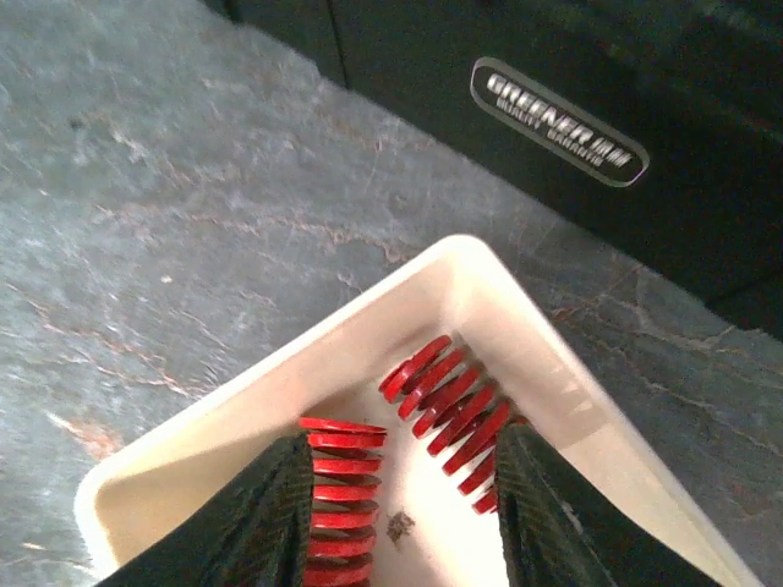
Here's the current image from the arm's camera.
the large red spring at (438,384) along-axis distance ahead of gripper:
0.05 m.
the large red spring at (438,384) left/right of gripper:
Right.
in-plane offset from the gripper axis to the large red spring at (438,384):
Right: 0.01 m, then down: 0.02 m.
